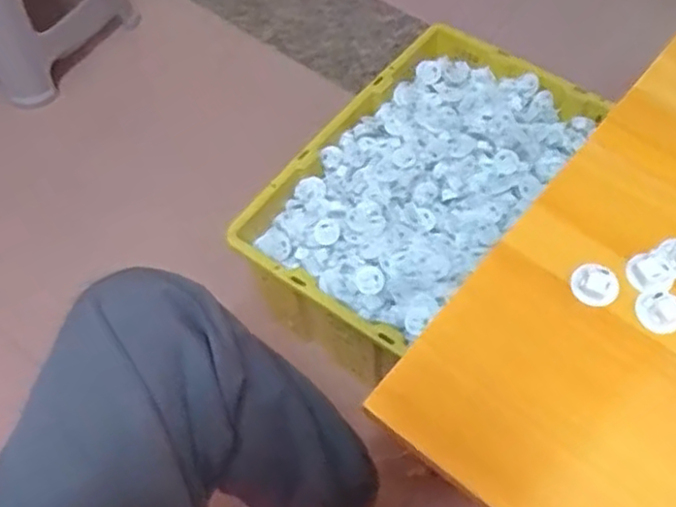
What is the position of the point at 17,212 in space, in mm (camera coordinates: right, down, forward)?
(-648, -83, 1424)

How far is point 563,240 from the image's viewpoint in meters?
0.519

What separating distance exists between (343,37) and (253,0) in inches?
7.95

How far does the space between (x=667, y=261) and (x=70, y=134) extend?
3.847 ft

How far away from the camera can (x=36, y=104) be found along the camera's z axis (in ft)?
4.289

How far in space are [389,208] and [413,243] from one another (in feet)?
0.202

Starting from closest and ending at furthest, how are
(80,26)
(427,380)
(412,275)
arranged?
(427,380)
(412,275)
(80,26)

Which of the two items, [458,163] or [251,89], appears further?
[251,89]

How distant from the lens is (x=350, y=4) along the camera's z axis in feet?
4.580

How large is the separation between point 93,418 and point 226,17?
3.489 ft

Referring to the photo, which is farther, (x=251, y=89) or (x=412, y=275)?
(x=251, y=89)

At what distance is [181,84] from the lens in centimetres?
138.4

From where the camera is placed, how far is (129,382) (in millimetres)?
512

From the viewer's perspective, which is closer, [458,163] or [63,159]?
[458,163]

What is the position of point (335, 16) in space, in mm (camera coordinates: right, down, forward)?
(-6, -474, 1389)

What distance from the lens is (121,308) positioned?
0.517m

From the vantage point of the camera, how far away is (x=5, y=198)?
1417 millimetres

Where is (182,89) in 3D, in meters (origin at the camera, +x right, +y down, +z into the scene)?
(-0.309, -0.327, 1.392)

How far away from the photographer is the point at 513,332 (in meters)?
0.487

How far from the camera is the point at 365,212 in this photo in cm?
87.1

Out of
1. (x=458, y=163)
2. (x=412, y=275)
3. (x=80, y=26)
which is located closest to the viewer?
(x=412, y=275)

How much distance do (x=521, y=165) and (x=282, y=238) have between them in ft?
1.074

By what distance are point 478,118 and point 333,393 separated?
440 mm
